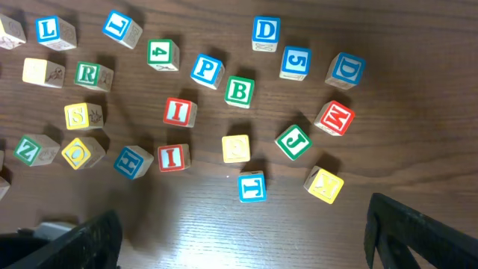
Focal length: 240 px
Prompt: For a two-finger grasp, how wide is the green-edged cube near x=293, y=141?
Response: 3.0 cm

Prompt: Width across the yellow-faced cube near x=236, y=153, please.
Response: 3.0 cm

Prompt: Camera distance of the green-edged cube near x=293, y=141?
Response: 27.3 cm

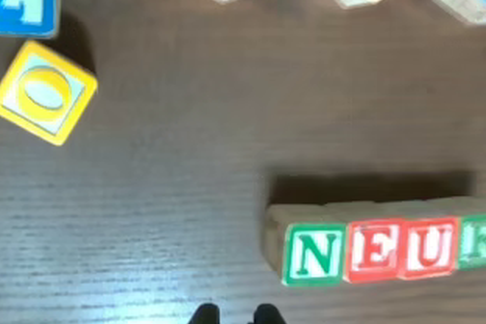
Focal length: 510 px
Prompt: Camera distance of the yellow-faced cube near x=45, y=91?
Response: 18.8 cm

